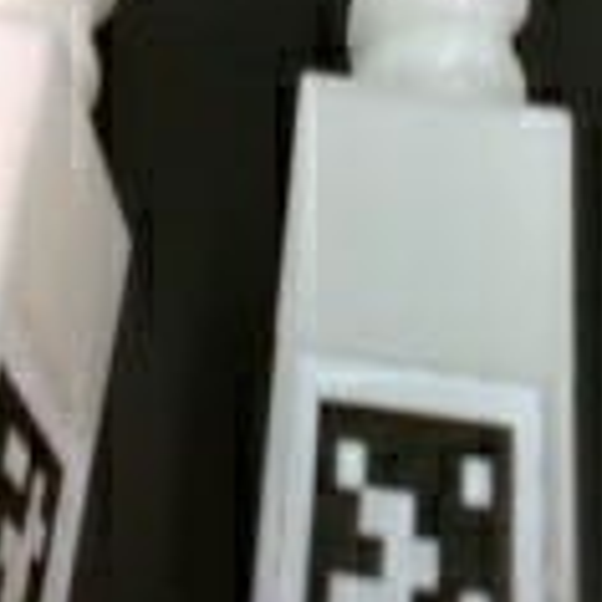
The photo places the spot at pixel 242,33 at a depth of thirteen centimetres.
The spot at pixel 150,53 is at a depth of thirteen centimetres.
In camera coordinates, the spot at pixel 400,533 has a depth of seven centimetres.
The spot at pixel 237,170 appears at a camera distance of twelve centimetres.
